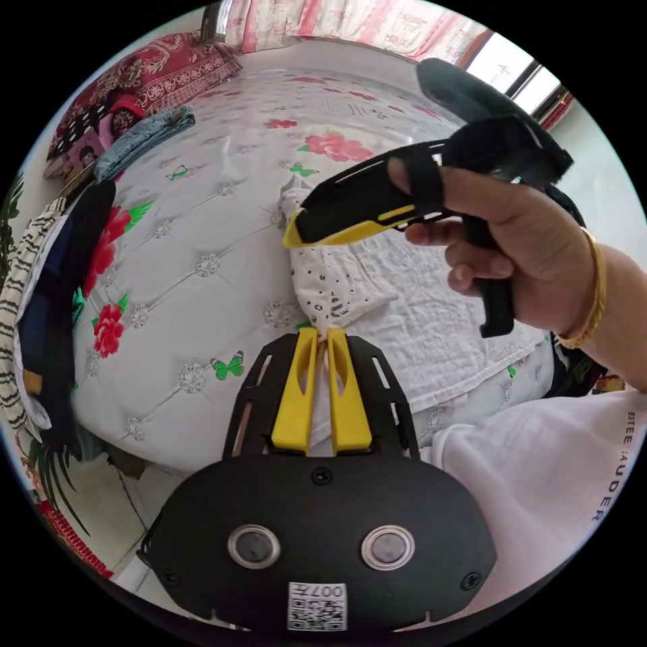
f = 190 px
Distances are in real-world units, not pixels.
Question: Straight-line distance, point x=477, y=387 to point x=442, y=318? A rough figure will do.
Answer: Close to 132 mm.

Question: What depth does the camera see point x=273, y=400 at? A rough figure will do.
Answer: 74 mm from the camera.

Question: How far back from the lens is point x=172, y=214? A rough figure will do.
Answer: The camera is 217 mm from point x=172, y=214.

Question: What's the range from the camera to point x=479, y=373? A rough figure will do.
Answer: About 243 mm.

